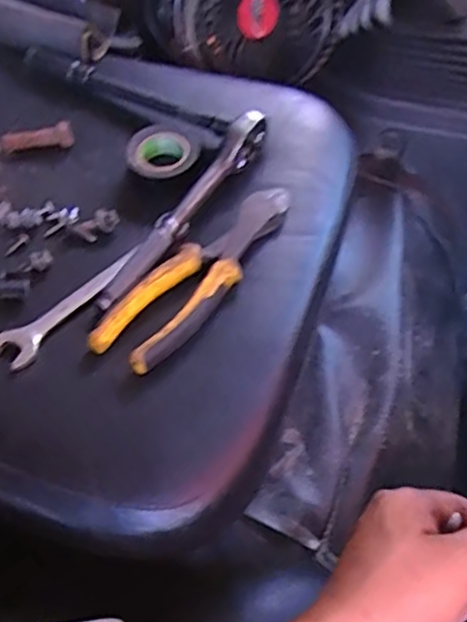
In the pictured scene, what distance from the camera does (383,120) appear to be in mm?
643

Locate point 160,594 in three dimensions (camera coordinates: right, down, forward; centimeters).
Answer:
(-4.8, 18.6, 41.5)

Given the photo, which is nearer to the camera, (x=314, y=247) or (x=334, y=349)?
(x=314, y=247)

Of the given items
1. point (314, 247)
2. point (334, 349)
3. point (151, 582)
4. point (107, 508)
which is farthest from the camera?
point (334, 349)

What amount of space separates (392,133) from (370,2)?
0.399ft

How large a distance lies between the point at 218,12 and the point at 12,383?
0.429 meters

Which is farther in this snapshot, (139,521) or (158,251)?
(158,251)

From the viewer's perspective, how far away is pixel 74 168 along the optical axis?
0.506m

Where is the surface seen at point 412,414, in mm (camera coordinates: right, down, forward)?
(145, 84, 529)

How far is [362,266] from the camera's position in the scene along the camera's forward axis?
22.52 inches

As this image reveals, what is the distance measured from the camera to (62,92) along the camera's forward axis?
21.05 inches

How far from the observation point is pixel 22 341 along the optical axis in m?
0.404

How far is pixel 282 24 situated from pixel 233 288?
0.307 metres

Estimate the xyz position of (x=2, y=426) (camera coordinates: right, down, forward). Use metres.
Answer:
(-0.135, 0.068, 0.370)

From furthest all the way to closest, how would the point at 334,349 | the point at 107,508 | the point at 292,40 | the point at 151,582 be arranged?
the point at 292,40, the point at 334,349, the point at 151,582, the point at 107,508

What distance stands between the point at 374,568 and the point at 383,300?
277 millimetres

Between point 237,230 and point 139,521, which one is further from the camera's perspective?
point 237,230

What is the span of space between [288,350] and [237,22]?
0.353 meters

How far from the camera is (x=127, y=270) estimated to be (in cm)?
43.7

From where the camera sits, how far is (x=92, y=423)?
374 mm

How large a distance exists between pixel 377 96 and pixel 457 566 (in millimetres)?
454

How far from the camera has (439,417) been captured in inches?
21.93

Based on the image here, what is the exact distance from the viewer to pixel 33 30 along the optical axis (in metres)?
0.586
